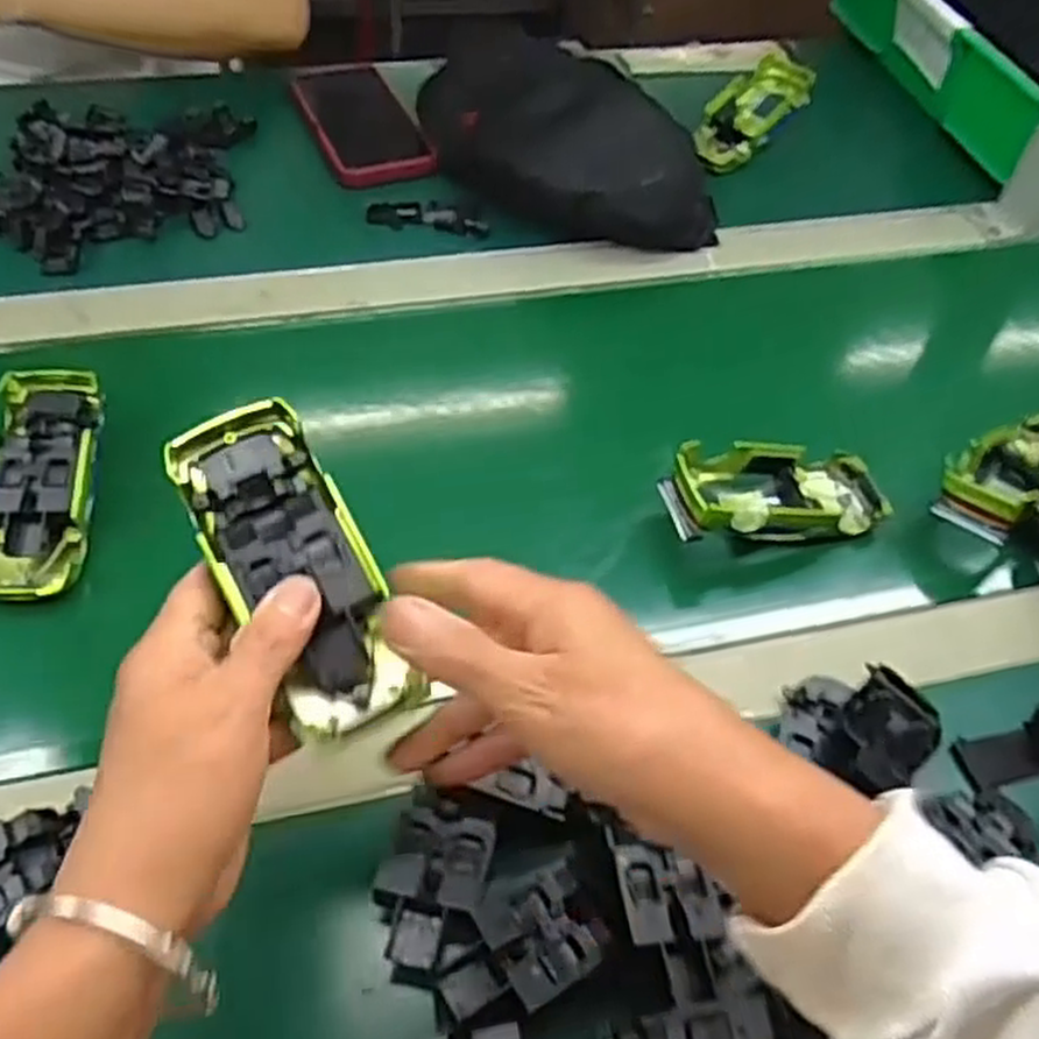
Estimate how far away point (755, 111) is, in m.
0.77
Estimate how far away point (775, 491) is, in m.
0.51
